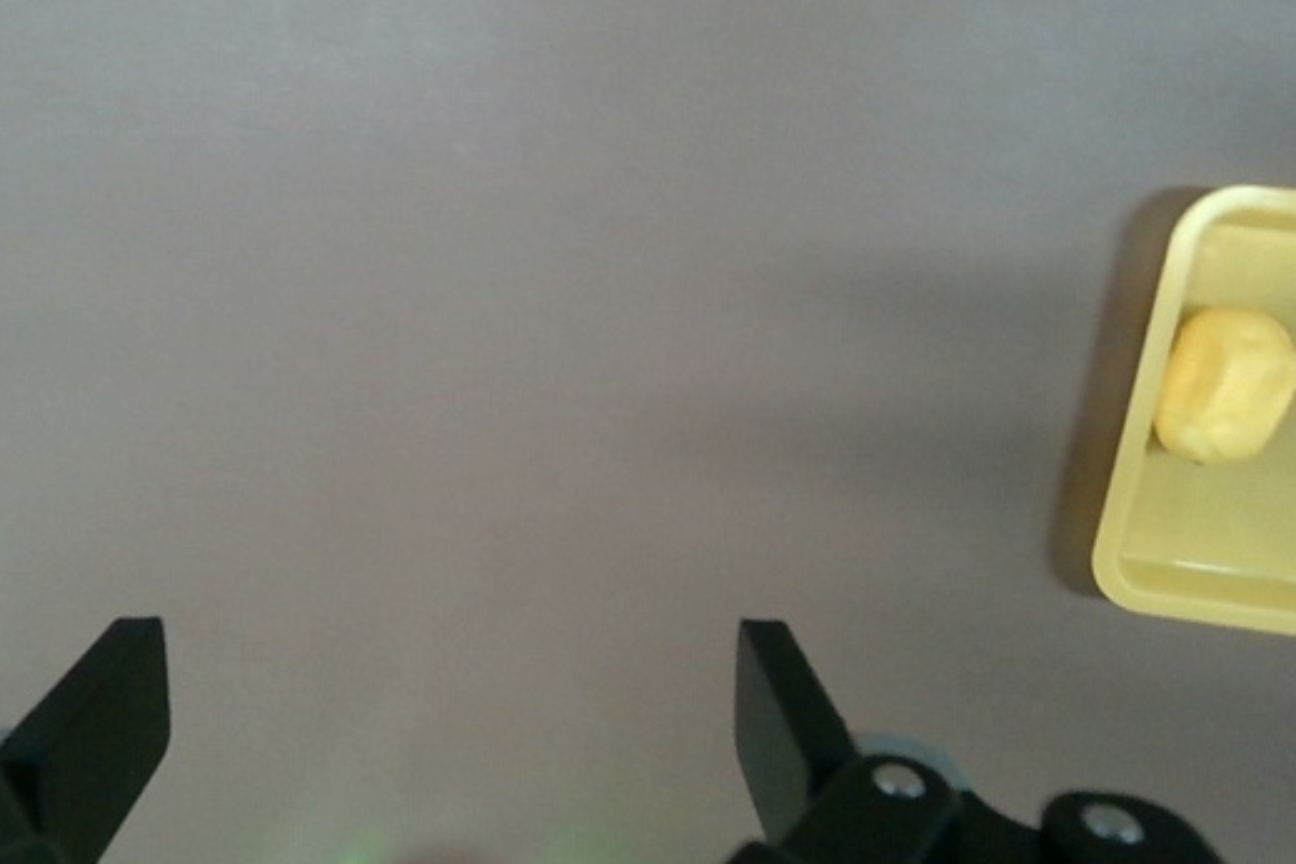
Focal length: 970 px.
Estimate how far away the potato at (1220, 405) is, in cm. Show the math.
Real size ≈ 9.2 cm
Edges: (1202, 462), (1253, 310)
Size in pixels = √((1253 − 1202)² + (462 − 310)²) = 160 px
Depth = focal length × real size / size in pixels = 970 × 9.2 / 160 = 55.8 cm
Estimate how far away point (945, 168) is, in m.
0.57
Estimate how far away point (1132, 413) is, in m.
0.57
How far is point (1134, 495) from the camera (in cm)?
59.5
